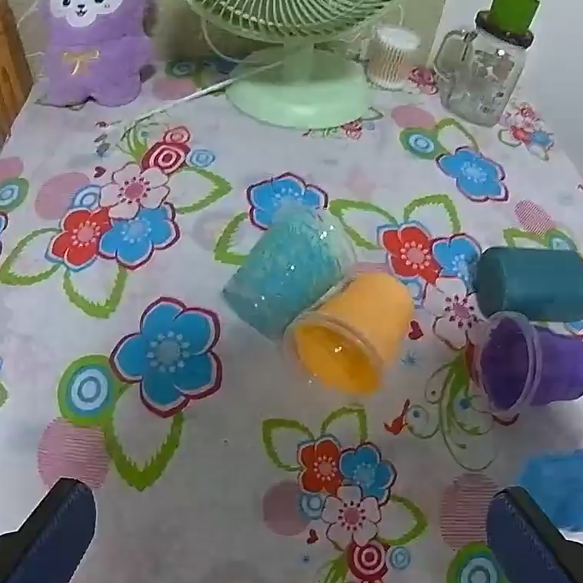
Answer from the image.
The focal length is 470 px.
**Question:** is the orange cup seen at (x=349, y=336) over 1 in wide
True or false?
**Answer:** true

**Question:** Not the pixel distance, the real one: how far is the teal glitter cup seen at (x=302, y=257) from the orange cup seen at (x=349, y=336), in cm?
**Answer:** 6.9

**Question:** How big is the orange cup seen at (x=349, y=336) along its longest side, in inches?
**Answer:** 3.6

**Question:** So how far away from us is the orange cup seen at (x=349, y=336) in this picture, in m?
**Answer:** 0.291

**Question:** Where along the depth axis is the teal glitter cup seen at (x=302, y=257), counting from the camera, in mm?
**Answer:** 321

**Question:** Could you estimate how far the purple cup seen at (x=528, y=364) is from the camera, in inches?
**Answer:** 12.0

